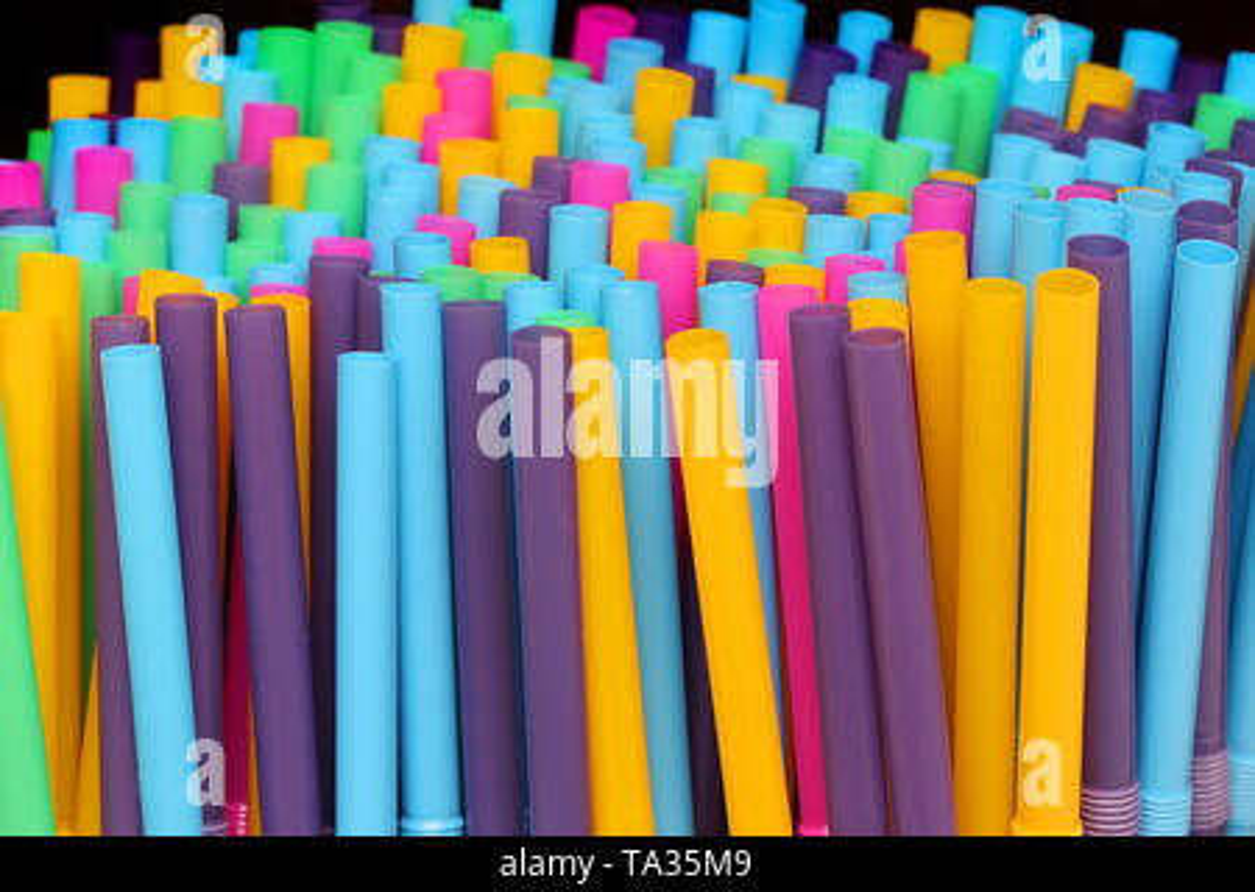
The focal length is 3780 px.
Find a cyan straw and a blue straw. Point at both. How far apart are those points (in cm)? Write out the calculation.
Cyan straw: at (422, 567), depth: about 37.0 cm
Blue straw: at (1183, 531), depth: about 37.8 cm
Offset in the image plane: about 7.6 cm
Depth offset = 37.8 - 37.0 = 0.8 cm
Total distance = sqrt(offset in the image plane^2 + depth offset^2) = sqrt(7.6^2 + 0.8^2) = 7.6 cm
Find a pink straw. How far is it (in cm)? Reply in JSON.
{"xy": [793, 558], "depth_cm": 37.5}
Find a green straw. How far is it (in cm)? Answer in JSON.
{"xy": [85, 363], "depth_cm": 39.2}
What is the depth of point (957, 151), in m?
0.48
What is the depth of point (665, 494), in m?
0.37
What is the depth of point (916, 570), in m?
0.36
